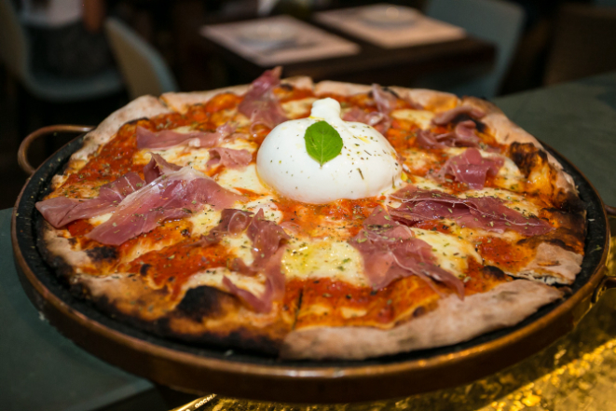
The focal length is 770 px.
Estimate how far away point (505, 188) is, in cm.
52.1
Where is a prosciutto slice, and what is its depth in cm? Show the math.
Pixel: (465, 212)
Endpoints: (392, 195), (553, 228)
Span in the image = √((553 − 392)² + (228 − 195)²) = 164 px
True span ≈ 10.3 cm
Distance = focal length × true span / span in the image = 770 × 10.3 / 164 = 48.4 cm
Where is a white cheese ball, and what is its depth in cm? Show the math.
Pixel: (335, 174)
Endpoints: (256, 157), (400, 163)
Span in the image = √((400 − 256)² + (163 − 157)²) = 144 px
True span ≈ 9.3 cm
Distance = focal length × true span / span in the image = 770 × 9.3 / 144 = 49.7 cm
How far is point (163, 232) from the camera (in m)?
0.462
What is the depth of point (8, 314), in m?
0.417
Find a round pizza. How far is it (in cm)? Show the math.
Pixel: (312, 217)
Endpoints: (36, 206), (584, 225)
Span in the image = √((584 − 36)² + (225 − 206)²) = 548 px
True span ≈ 33.6 cm
Distance = focal length × true span / span in the image = 770 × 33.6 / 548 = 47.2 cm
